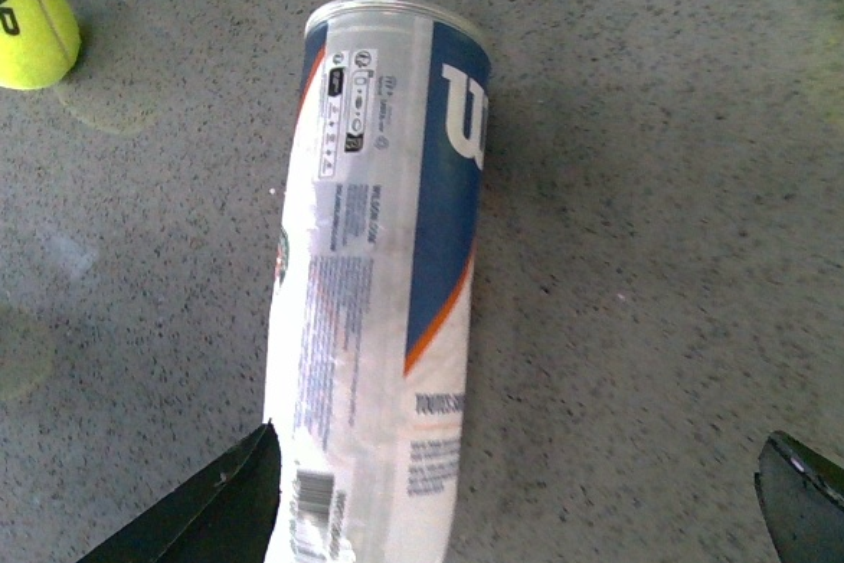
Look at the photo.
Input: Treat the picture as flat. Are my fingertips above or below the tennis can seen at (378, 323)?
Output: Below.
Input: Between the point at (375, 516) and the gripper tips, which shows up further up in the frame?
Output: The gripper tips.
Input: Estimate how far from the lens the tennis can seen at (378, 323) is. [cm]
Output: Approx. 18.8 cm.
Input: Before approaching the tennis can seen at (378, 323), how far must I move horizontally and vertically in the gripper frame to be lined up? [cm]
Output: Left 3.5 cm / down 2.7 cm.
